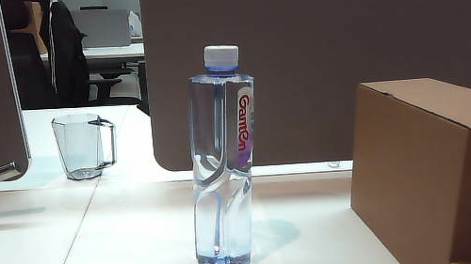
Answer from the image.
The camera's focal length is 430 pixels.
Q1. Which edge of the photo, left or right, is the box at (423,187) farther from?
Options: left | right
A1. left

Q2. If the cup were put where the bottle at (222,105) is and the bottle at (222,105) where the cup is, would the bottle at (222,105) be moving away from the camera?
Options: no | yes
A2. yes

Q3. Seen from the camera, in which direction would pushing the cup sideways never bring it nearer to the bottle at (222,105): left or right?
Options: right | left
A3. left

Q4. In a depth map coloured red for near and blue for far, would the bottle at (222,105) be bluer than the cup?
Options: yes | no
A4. no

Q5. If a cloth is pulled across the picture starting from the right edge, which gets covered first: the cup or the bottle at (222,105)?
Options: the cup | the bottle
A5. the bottle

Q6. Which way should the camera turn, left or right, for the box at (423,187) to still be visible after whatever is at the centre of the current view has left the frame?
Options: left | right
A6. right

